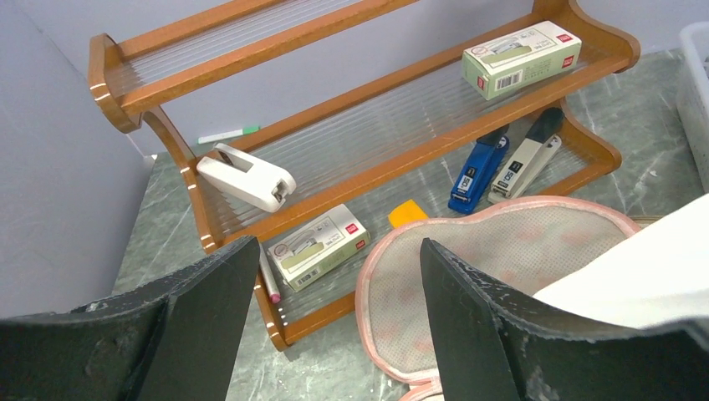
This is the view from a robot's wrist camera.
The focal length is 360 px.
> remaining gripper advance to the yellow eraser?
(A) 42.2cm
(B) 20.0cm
(B) 20.0cm
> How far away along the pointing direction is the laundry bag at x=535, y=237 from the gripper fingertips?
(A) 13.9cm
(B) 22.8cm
(A) 13.9cm
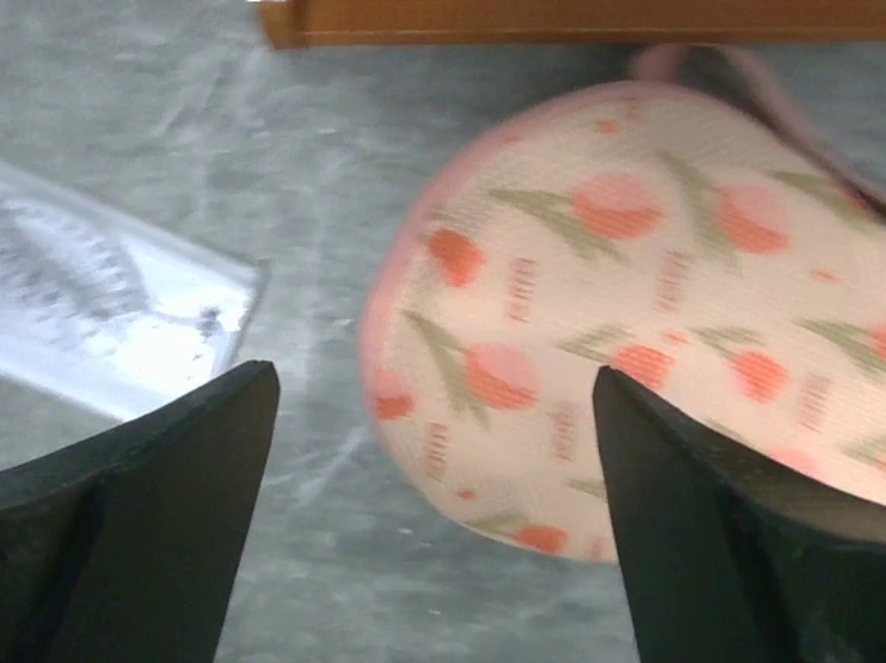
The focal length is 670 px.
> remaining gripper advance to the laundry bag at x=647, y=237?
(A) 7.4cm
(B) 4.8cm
(A) 7.4cm
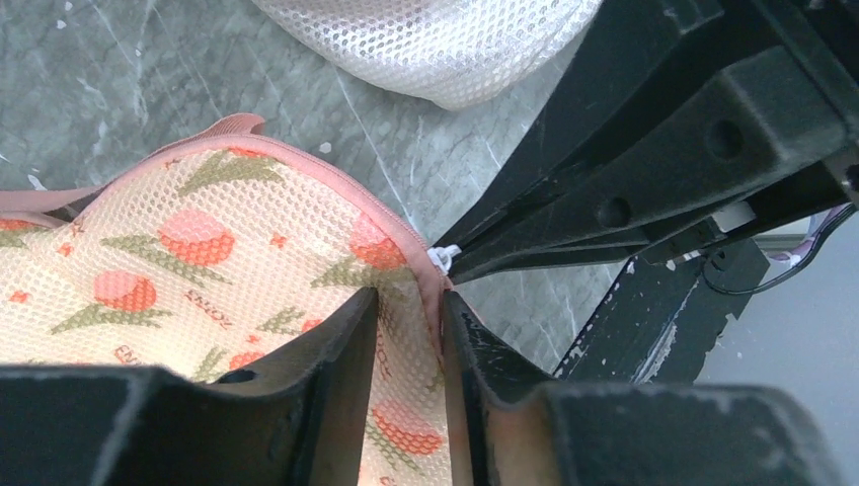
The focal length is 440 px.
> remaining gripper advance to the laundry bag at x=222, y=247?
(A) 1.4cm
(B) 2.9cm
(A) 1.4cm
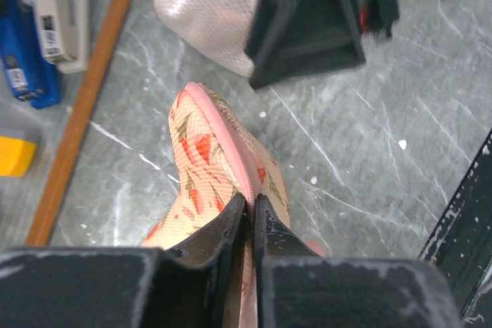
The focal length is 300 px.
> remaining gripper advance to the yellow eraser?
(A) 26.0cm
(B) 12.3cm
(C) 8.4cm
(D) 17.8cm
(B) 12.3cm
